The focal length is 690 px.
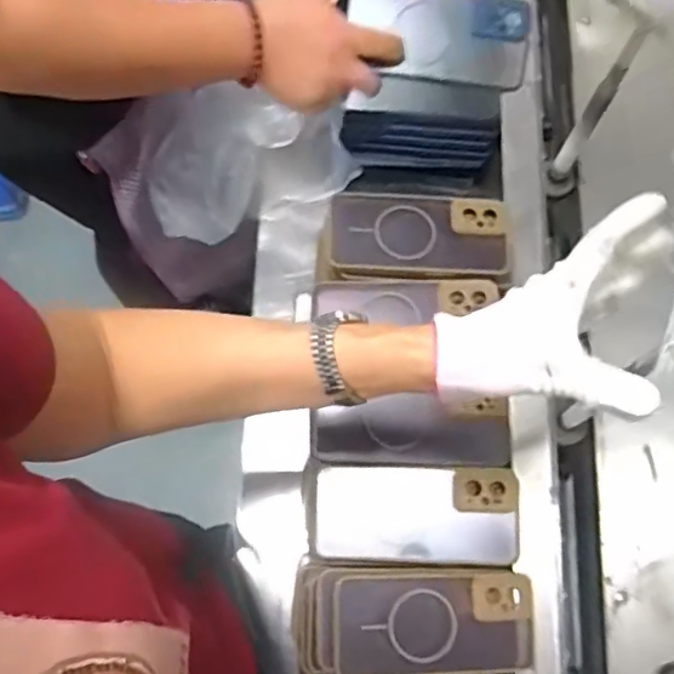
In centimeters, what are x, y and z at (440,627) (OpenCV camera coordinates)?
(8.3, 23.1, 52.0)

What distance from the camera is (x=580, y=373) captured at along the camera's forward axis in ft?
1.222

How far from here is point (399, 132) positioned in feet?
2.358

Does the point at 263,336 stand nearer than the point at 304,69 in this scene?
Yes

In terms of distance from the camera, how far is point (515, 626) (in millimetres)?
532

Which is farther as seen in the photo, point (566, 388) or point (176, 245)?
point (176, 245)

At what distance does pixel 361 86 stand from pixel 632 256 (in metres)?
0.330

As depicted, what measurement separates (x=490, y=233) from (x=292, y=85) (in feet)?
0.719

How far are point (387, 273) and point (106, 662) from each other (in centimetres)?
43.9

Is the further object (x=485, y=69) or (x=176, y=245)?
(x=176, y=245)

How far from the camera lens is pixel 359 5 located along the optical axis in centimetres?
65.0

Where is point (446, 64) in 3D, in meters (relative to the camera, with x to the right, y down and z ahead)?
(0.102, -0.246, 0.653)

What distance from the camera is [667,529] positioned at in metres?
0.589

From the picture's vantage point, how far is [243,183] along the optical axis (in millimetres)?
711

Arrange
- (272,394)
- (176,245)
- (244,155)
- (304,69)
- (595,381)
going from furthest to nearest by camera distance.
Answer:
(176,245) > (244,155) > (304,69) > (272,394) > (595,381)

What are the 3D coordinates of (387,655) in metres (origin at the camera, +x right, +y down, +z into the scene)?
(0.039, 0.247, 0.507)

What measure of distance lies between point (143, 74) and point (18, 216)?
111.6 centimetres

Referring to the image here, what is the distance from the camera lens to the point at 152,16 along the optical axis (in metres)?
0.554

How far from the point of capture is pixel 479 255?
633 mm

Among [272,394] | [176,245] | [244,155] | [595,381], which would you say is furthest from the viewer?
[176,245]

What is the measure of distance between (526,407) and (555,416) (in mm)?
69

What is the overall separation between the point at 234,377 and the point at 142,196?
1.469ft

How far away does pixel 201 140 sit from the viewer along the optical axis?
0.717 meters
